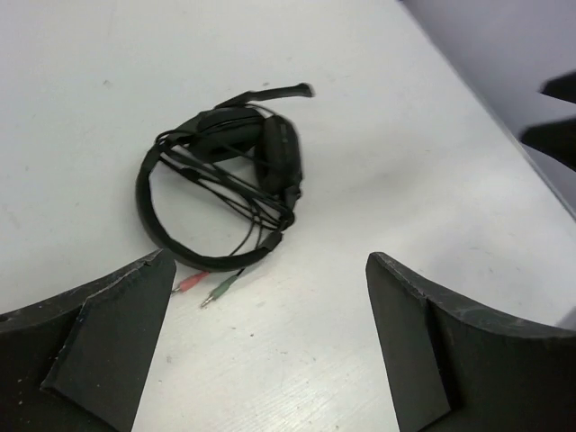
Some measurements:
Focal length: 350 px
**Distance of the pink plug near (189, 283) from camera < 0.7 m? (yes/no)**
Yes

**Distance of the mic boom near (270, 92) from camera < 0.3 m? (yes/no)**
No

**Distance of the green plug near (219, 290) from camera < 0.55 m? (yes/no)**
Yes

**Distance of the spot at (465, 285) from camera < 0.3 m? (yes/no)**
No

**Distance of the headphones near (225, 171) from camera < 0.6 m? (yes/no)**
Yes

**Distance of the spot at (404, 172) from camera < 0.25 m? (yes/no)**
No

